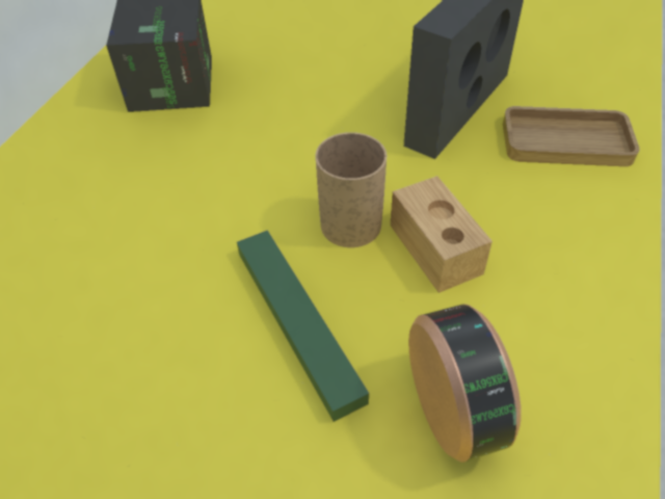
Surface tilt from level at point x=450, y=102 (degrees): 90
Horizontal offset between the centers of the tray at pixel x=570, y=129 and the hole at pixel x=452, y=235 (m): 0.192
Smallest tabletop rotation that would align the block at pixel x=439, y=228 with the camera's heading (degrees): 24
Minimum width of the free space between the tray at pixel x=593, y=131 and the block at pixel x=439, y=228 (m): 0.096
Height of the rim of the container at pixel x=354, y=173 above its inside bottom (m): 0.069
